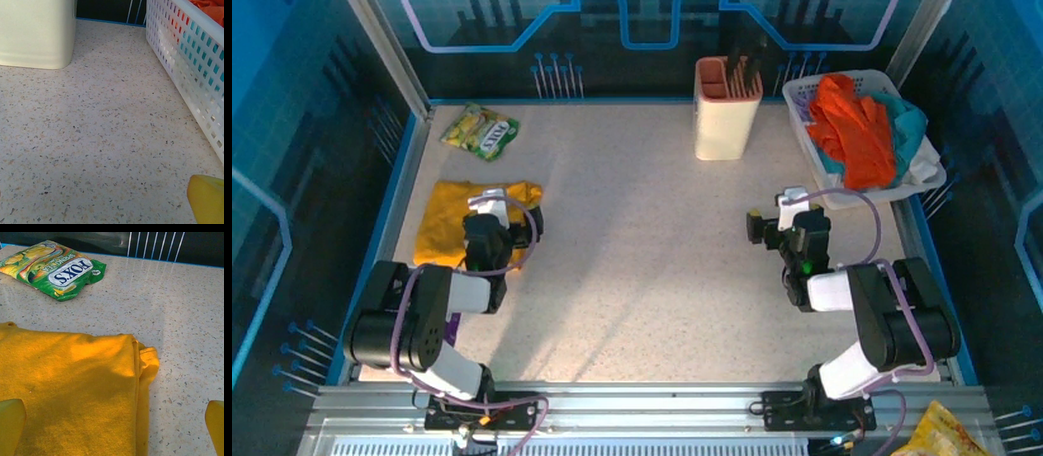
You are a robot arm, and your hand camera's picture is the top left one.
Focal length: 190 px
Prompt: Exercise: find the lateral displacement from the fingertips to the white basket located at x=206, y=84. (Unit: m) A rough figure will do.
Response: Just about 0.11 meters right.

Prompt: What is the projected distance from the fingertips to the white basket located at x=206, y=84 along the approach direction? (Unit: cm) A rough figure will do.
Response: Approximately 11 centimeters.

